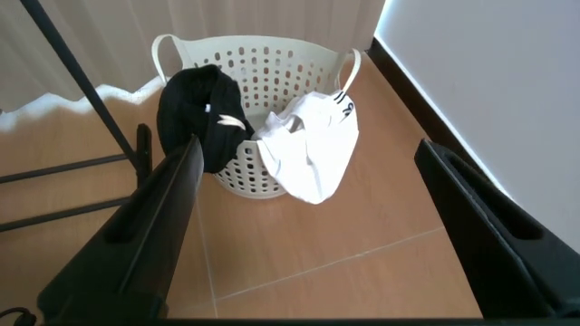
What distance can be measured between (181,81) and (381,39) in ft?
3.019

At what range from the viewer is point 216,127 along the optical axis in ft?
1.853

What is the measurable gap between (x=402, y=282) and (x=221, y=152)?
0.574m

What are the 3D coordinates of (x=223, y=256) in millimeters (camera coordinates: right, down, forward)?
(-172, 246, 778)

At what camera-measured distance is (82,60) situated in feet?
3.211

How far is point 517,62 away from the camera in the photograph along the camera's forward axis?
2.396 ft

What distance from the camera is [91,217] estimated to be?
2.688 ft

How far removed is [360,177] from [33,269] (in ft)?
3.038

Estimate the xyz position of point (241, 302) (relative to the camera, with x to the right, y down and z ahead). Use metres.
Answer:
(-0.115, 0.337, 0.716)

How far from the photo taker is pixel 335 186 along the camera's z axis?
629 millimetres

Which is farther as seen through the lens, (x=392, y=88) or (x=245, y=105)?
(x=392, y=88)

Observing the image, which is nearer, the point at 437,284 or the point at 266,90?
the point at 437,284

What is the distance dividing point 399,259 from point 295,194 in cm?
39.3

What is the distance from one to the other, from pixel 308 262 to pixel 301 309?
0.117 metres

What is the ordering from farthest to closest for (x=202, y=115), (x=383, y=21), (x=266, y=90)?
(x=383, y=21), (x=266, y=90), (x=202, y=115)

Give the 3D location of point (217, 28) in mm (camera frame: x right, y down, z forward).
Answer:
(-251, -474, 1031)

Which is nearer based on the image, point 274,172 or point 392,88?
point 274,172

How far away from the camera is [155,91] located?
1.118 meters

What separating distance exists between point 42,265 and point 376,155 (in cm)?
100.4

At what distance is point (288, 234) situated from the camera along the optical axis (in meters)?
0.822

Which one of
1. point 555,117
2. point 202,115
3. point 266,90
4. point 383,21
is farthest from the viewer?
point 383,21

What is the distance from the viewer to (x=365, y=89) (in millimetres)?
1205

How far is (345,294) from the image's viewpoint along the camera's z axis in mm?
740
